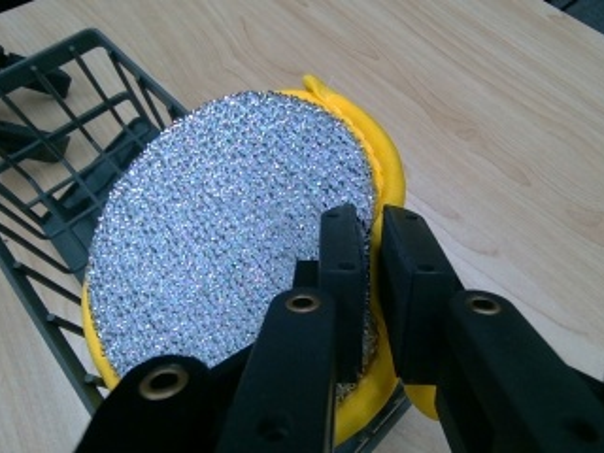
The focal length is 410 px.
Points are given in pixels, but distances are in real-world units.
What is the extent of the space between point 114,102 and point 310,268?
21.0 centimetres

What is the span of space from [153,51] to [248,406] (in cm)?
38.0

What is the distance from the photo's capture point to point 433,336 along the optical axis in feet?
0.252

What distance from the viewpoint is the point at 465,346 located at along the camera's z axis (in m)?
0.063

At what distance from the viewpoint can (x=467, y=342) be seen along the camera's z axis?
0.063 metres

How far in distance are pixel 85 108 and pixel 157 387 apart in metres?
0.337

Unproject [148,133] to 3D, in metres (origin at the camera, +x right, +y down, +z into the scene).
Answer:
(-0.096, -0.059, 0.266)

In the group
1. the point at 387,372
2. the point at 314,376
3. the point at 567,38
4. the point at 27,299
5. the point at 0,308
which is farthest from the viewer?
the point at 567,38

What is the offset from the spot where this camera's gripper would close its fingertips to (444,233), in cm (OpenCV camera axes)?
(7.3, -0.2, 14.4)

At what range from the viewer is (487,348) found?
0.059 meters

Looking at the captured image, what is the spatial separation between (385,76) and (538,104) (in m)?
0.121

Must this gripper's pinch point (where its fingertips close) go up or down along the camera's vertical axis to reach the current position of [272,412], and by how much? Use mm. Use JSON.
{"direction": "down", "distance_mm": 16}

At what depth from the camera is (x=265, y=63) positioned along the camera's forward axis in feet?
1.142

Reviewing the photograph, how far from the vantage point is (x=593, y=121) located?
29.0 centimetres

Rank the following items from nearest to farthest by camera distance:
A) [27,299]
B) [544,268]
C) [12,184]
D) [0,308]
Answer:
[27,299]
[544,268]
[0,308]
[12,184]

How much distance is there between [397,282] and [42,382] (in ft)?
0.757

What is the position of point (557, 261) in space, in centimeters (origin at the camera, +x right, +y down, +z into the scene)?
(15.7, 2.1, 23.8)

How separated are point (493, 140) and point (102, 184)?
0.265 metres

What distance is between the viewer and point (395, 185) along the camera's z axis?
11.7 centimetres

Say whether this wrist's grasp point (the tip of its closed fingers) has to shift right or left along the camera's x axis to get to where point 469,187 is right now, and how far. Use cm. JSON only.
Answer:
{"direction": "right", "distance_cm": 9.5}

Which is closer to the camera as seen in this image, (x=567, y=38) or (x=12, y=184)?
(x=12, y=184)

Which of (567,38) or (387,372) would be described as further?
(567,38)

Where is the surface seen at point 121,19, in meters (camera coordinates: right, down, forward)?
(-0.166, -0.191, 0.392)

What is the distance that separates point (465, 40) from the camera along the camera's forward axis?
0.344 m

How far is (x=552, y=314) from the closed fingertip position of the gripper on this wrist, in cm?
17.4

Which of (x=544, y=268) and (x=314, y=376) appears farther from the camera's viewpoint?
(x=544, y=268)

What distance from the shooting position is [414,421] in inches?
8.02
